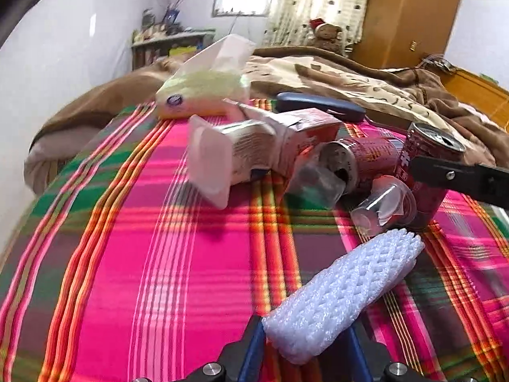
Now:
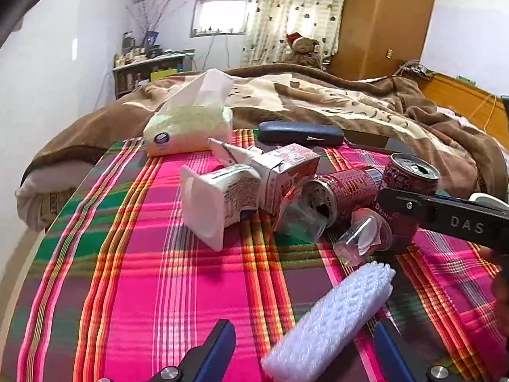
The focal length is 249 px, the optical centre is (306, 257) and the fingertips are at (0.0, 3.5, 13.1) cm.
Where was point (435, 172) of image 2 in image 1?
[461, 146]
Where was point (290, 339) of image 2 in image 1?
[296, 302]
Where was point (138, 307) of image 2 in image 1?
[127, 264]
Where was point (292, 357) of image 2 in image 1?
[298, 322]
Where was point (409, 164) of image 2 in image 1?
[433, 134]
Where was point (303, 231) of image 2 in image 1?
[318, 195]
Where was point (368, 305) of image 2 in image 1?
[393, 275]
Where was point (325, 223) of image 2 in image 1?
[343, 189]
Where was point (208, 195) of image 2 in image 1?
[217, 146]
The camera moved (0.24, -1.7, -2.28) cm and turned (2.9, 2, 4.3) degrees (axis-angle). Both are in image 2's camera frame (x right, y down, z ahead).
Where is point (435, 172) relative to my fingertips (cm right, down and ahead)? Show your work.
In image 1: (461, 146)
Lens distortion: too large to triangulate
Estimated depth ≈ 19.3 cm
Right of the camera ≈ 11.6 cm
Down from the camera ≈ -7.7 cm
Offset = (right, down, depth) − fingertips = (11.6, -7.7, 19.3) − (0.0, 3.5, 13.1) = (11.6, -11.2, 6.2) cm
Would closing now pinch that exact spot? no
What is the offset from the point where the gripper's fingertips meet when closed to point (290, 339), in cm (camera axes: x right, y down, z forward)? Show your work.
In image 1: (296, 302)
Lens distortion: too large to triangulate
Estimated depth ≈ 12.8 cm
Right of the camera ≈ -0.9 cm
Down from the camera ≈ 4.4 cm
Offset = (right, down, depth) − fingertips = (-0.9, 4.4, 12.8) − (0.0, 3.5, 13.1) = (-0.9, 0.9, -0.3) cm
Would closing now pinch that exact spot? yes
